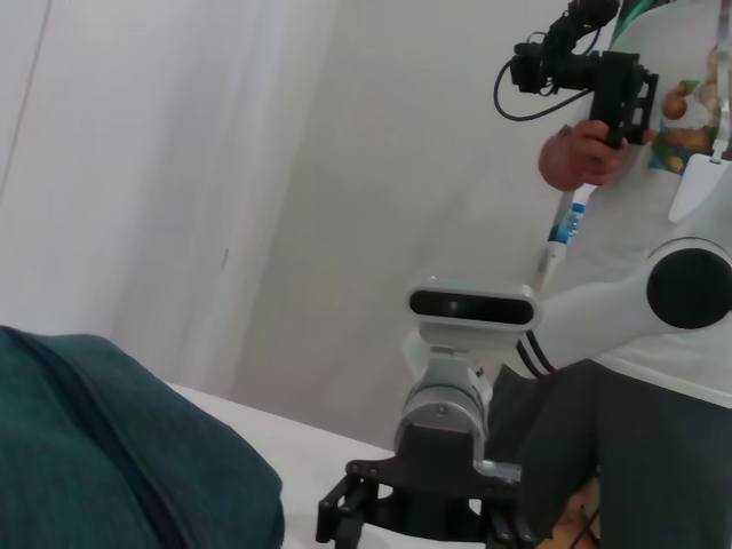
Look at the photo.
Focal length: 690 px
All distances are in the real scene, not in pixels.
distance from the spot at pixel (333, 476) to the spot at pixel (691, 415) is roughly 47.3 cm
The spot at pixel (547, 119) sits 185.8 cm from the camera.
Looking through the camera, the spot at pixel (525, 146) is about 185.9 cm away.
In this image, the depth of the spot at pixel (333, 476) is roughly 77.3 cm.
